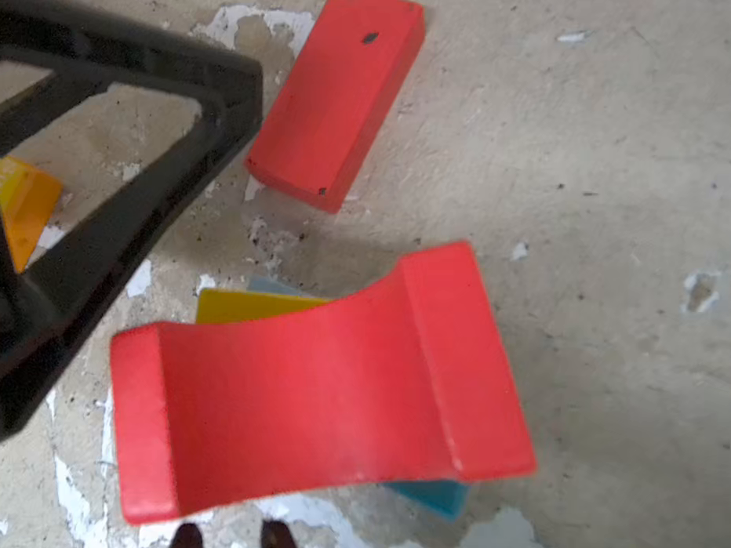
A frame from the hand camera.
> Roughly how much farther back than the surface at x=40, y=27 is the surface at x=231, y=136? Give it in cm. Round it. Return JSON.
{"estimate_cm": 4}
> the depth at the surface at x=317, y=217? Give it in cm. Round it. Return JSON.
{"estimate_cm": 16}
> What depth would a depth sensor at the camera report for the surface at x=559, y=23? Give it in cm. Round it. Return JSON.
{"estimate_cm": 17}
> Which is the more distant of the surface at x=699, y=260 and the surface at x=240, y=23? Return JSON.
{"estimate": "surface at x=240, y=23"}
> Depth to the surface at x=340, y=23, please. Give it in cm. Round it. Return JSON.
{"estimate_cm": 16}
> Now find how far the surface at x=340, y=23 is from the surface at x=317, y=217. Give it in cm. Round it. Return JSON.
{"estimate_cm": 5}
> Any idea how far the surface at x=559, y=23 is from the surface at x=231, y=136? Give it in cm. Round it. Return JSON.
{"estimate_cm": 11}
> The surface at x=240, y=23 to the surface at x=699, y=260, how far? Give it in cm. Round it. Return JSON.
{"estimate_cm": 15}
